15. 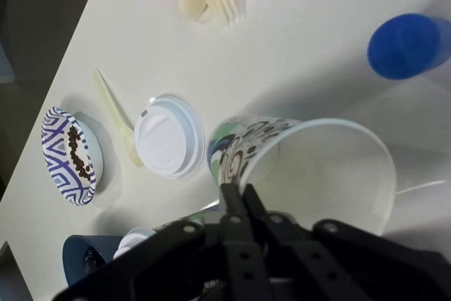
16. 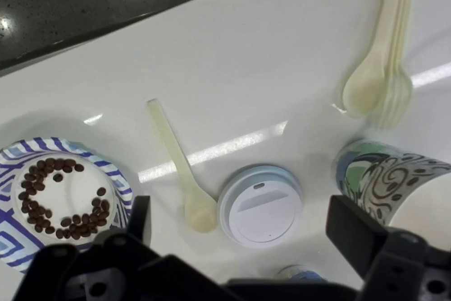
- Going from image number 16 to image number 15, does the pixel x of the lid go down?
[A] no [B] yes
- [B] yes
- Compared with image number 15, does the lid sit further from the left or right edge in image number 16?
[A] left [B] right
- [A] left
